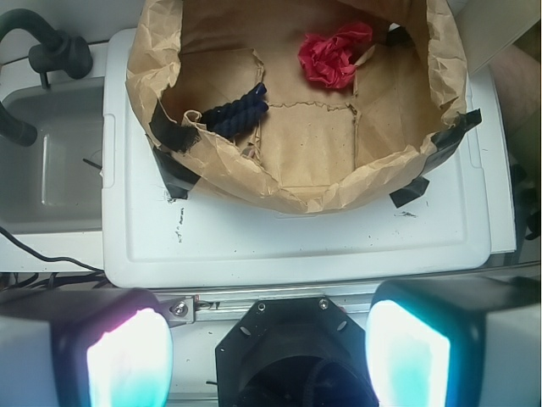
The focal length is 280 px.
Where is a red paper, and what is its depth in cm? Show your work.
Position in the image: (324, 57)
Edges: (318, 81), (344, 26)
Span in the image = sqrt((344 - 318)^2 + (81 - 26)^2) = 61 px
Physical span ≈ 5.8 cm
Distance from the camera = focal length * physical span / span in the image = 280 * 5.8 / 61 = 26.6 cm
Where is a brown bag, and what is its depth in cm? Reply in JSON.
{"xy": [335, 150], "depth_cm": 29.2}
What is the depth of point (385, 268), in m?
0.277
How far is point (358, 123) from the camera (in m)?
0.288
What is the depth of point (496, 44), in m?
0.241
